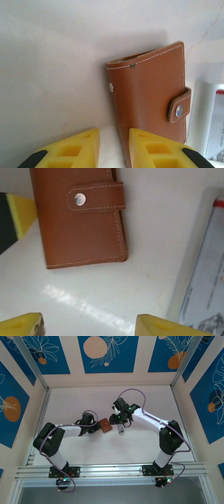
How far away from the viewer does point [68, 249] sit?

19.4 cm

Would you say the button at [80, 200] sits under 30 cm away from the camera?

Yep

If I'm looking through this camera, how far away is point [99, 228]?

18.5 cm

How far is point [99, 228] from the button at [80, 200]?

2.7 cm

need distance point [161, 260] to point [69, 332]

11.2 cm

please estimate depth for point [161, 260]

19.5 cm

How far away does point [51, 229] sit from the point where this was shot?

19.4 cm

